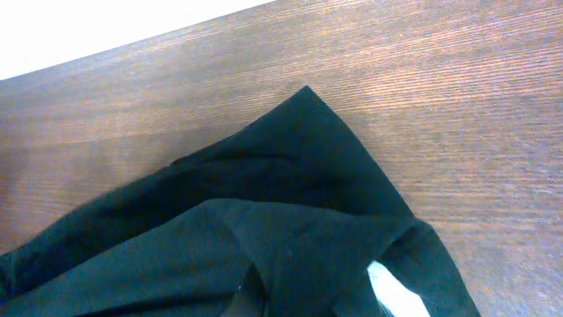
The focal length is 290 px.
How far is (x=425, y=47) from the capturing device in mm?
244

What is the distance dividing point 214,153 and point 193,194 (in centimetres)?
4.6

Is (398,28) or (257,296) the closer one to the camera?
(257,296)

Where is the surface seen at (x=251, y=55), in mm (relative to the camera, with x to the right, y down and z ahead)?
(-31, -115, 320)

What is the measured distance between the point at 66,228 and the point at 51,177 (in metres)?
0.11

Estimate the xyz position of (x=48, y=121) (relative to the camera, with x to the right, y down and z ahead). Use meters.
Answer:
(-0.366, -0.056, 0.449)

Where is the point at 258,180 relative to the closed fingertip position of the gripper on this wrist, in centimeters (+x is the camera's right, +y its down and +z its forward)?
(-1.9, -1.4, 17.0)

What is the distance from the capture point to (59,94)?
46.0 centimetres

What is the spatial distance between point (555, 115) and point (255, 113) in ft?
0.78

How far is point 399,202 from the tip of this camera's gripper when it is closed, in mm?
148

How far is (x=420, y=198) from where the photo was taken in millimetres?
214

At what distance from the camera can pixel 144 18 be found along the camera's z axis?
373 millimetres

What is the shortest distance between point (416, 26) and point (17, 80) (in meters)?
0.68

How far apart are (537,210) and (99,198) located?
419 mm

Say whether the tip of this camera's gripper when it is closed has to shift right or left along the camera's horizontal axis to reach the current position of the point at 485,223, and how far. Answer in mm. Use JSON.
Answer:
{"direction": "right", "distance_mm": 142}

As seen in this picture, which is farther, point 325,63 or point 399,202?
point 325,63

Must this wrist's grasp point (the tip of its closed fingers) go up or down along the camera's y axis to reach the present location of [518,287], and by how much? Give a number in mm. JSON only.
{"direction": "down", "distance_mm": 47}

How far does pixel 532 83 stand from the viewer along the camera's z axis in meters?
0.21

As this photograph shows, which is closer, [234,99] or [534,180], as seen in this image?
[534,180]

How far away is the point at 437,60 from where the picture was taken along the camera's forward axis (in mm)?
237

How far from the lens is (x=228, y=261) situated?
0.25m

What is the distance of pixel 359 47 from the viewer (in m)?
0.27

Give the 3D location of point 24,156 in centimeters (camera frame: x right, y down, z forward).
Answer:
(-40.6, -0.2, 45.1)

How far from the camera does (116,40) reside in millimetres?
425

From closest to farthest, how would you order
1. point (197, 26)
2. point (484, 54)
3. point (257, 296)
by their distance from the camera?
1. point (257, 296)
2. point (484, 54)
3. point (197, 26)

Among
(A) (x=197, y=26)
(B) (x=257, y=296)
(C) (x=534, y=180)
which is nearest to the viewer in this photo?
(B) (x=257, y=296)

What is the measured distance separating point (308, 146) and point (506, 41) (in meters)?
0.17
